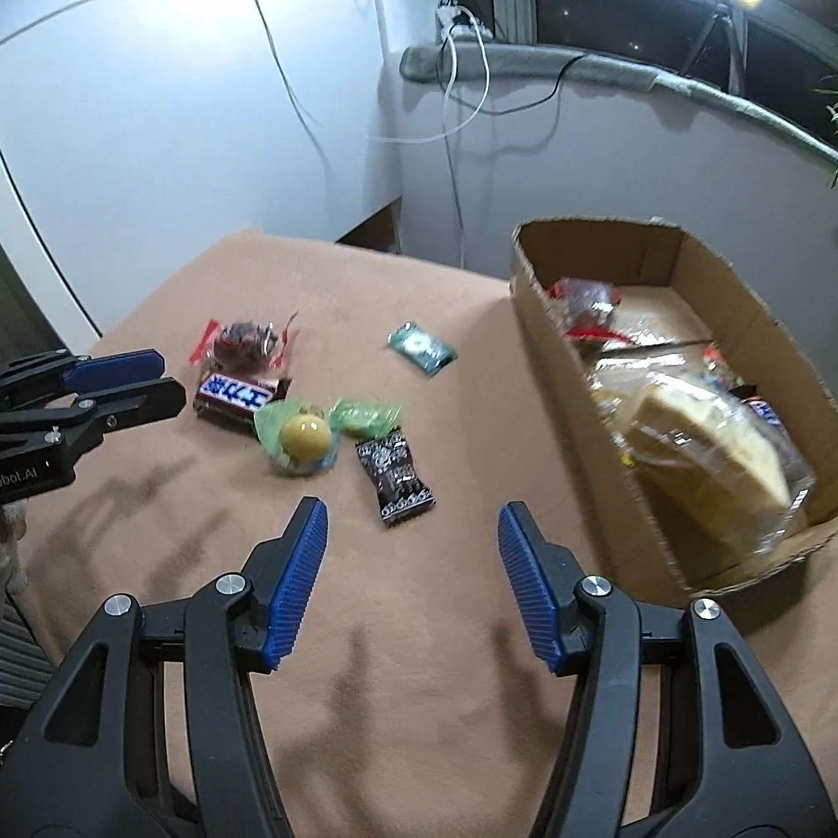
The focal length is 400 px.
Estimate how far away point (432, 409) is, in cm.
24.1
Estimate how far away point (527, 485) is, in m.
0.204
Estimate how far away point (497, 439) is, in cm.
22.4
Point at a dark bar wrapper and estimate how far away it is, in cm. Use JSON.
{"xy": [387, 461], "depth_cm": 21.3}
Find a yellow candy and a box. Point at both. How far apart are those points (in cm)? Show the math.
Yellow candy: pixel (304, 438), depth ~ 21.2 cm
Box: pixel (666, 274), depth ~ 28.6 cm
Offset across the image ~ 31.6 cm
Depth offset = 28.6 - 21.2 = 7.4 cm
Total distance = sqrt(offset across the image**2 + depth offset**2) = sqrt(31.6**2 + 7.4**2) = 32.5 cm
